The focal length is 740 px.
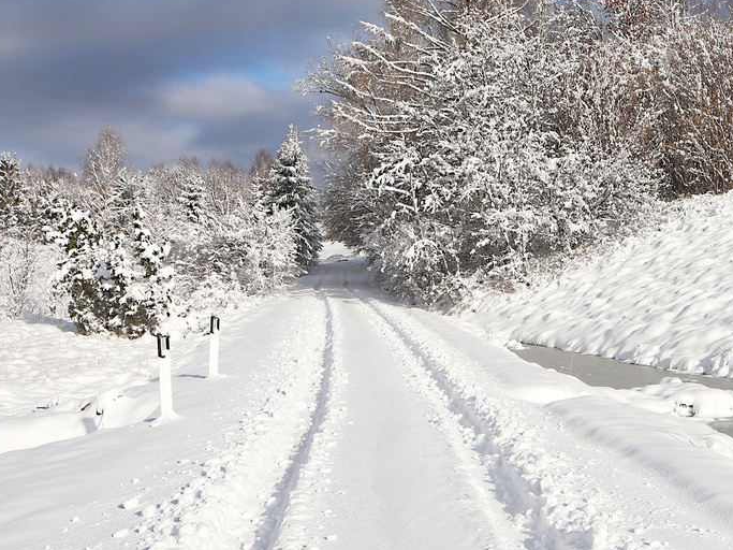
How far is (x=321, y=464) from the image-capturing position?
615 centimetres

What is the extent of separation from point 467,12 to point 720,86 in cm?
742

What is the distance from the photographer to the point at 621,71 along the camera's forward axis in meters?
18.3

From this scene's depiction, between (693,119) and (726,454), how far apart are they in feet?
49.6

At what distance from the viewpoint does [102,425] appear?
30.1ft

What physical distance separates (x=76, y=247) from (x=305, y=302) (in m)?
8.20

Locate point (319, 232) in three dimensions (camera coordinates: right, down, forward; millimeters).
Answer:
(-2964, -3409, 56447)

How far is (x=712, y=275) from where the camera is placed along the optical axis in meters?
13.4

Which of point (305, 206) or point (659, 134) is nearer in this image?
point (659, 134)

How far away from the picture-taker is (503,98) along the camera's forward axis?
60.1 feet

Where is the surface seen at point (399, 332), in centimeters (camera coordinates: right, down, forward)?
(76, 102, 1481)

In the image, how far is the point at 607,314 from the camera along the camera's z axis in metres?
14.4

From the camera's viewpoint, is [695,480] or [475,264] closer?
[695,480]

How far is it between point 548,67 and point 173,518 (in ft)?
53.7

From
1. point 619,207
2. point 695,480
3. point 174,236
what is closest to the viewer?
point 695,480

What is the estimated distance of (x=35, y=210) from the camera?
4911 centimetres

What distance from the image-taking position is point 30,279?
2488cm

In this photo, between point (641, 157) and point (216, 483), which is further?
point (641, 157)

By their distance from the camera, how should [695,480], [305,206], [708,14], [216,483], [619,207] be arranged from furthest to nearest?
1. [305,206]
2. [708,14]
3. [619,207]
4. [216,483]
5. [695,480]

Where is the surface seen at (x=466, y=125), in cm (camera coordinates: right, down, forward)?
(261, -389, 1874)

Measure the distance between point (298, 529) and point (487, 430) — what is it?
7.42ft

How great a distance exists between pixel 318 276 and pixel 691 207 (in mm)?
29333

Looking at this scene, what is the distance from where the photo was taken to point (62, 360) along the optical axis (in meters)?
14.3
